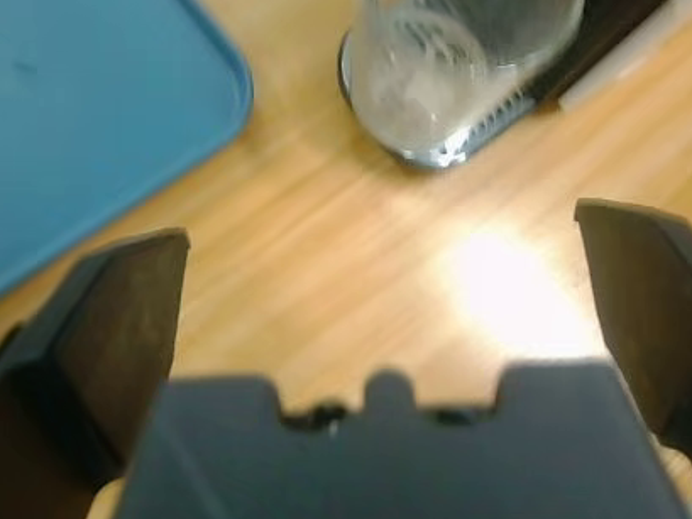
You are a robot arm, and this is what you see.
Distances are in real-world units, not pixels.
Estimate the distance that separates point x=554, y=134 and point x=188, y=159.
188 mm
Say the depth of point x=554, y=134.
266 mm
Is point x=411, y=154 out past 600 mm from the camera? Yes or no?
no
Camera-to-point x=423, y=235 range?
251 mm
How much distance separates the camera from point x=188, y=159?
237 mm
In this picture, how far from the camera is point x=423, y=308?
246 mm
